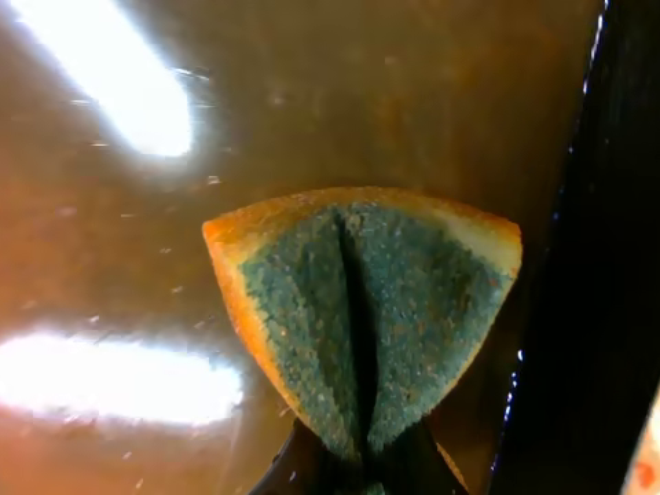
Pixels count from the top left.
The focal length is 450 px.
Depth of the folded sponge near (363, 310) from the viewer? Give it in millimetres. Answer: ~77 millimetres
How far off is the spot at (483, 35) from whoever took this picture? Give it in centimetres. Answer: ~10.0 centimetres
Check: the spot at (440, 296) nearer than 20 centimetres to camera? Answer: yes
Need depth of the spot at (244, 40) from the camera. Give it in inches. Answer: ~4.0 inches
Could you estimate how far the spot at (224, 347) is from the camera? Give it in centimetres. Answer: ~12.2 centimetres
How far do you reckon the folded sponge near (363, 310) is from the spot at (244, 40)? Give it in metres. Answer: ~0.068 metres
